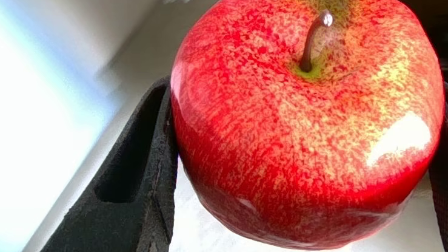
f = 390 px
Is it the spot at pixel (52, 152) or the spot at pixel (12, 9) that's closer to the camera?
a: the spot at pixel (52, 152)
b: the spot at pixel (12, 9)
b
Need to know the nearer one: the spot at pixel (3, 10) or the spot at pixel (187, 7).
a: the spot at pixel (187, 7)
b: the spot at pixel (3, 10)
b
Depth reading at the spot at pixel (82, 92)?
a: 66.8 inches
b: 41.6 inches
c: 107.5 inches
b
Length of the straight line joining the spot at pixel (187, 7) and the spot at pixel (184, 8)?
0.6 inches.
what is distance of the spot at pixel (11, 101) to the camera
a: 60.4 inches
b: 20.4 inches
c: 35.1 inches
c
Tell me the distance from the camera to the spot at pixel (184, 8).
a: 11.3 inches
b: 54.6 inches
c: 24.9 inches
b
